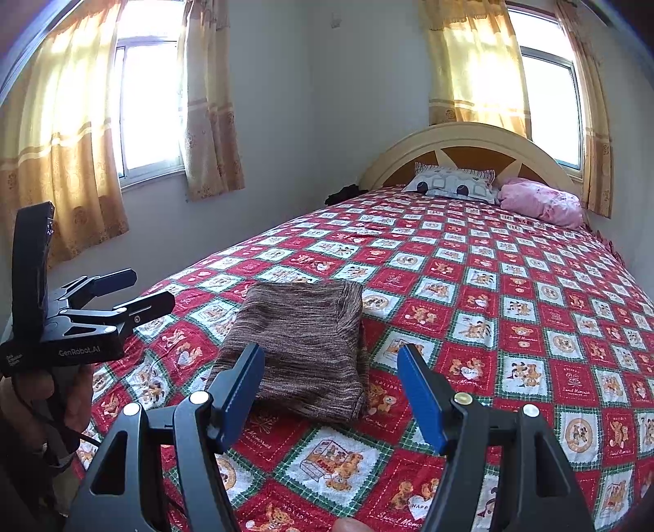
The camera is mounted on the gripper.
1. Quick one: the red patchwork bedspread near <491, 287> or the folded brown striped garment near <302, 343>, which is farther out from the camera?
The red patchwork bedspread.
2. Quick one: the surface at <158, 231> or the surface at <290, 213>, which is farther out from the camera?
The surface at <290, 213>.
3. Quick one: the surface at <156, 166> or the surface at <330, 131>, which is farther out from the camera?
The surface at <330, 131>.
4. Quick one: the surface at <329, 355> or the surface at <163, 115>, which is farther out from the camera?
The surface at <163, 115>.
